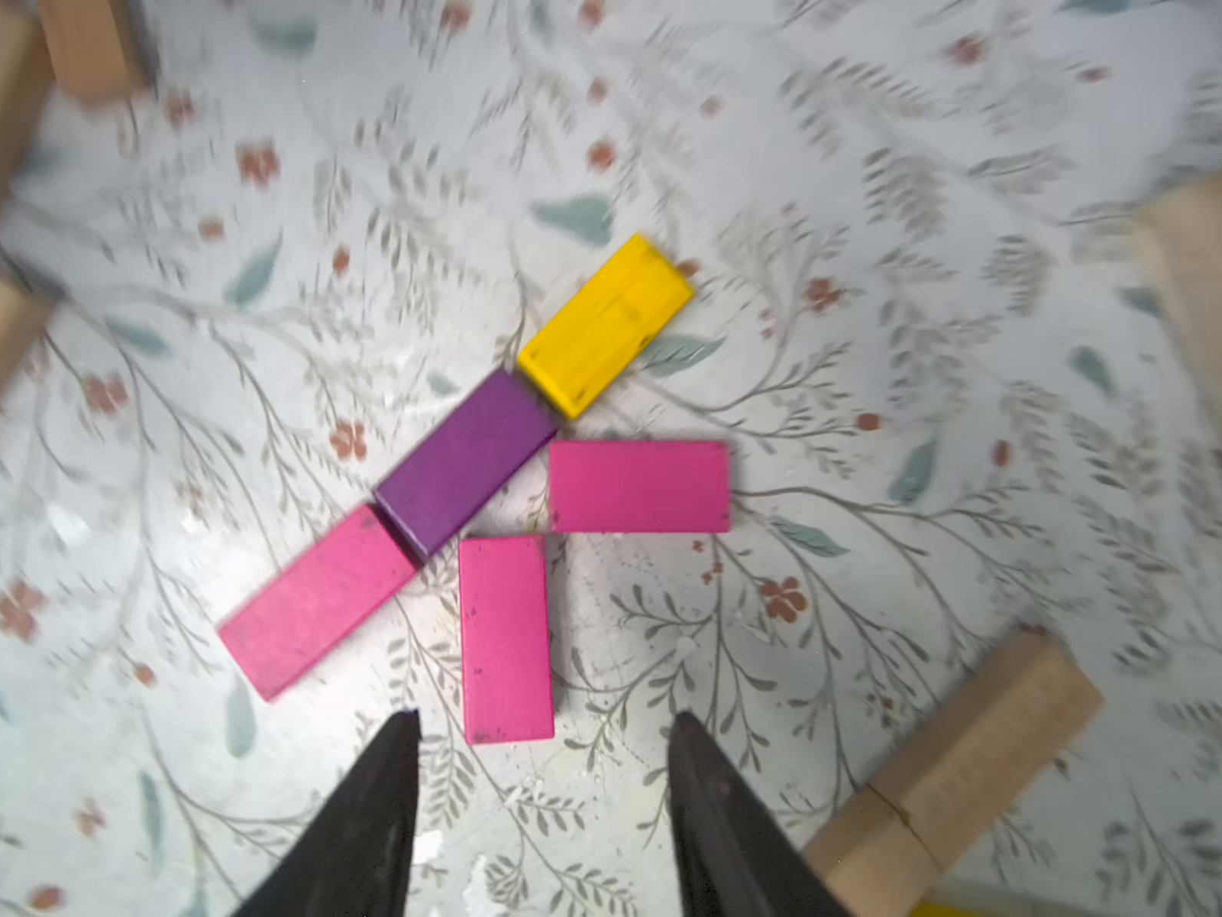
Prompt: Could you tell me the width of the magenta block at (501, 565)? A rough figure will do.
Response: 3 cm.

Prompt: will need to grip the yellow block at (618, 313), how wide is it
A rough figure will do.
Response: 3 cm.

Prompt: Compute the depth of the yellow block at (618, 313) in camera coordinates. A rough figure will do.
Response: 18 cm.

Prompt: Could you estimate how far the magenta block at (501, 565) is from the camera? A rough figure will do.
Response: 17 cm.

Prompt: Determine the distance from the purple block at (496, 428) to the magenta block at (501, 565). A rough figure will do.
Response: 4 cm.

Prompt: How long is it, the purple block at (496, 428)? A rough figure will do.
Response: 6 cm.

